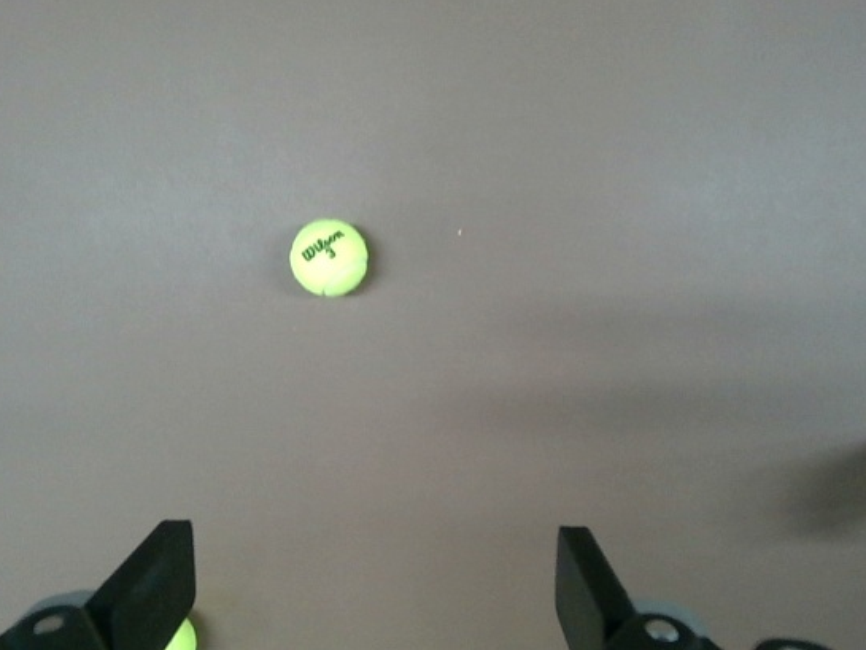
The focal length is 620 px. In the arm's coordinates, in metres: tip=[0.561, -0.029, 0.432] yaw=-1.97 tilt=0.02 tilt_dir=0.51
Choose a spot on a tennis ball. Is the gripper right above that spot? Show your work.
Tennis ball: pixel (331, 250)
Spot straight below the gripper: (411, 357)
Offset right in the picture: about -0.064 m
Offset up in the picture: about 0.101 m
Picture right, in the arm's axes = (cos(yaw), sin(yaw)) = (cos(-1.97), sin(-1.97)) = (-0.389, -0.921)
Picture up, in the arm's axes = (-sin(yaw), cos(yaw)) = (0.921, -0.389)
Move = offset right * picture right + offset up * picture up = -0.064 * (-0.389, -0.921) + 0.101 * (0.921, -0.389) = (0.118, 0.020) m
Target = tip + move = (0.561, -0.029) + (0.118, 0.020) = (0.679, -0.009) m
Distance to move = sqrt(0.118^2 + 0.020^2) = 0.120 m
Lined up (within 0.02 m)? 0.120 >= 0.02, so no
